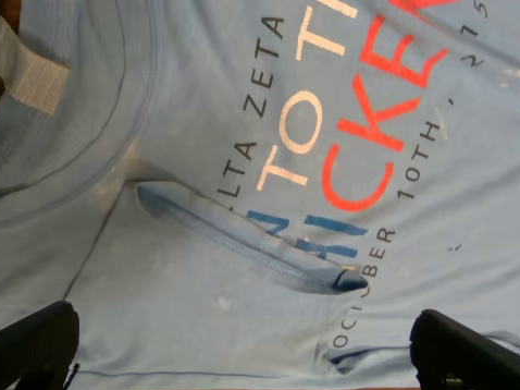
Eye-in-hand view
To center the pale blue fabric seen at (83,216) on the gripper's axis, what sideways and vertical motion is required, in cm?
Go 10.0 cm left and 3.4 cm down.
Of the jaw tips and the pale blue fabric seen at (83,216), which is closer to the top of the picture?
The pale blue fabric seen at (83,216) is nearer the top of the picture than the jaw tips.
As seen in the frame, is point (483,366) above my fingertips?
No.
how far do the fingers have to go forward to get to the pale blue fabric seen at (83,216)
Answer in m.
0.118 m more.
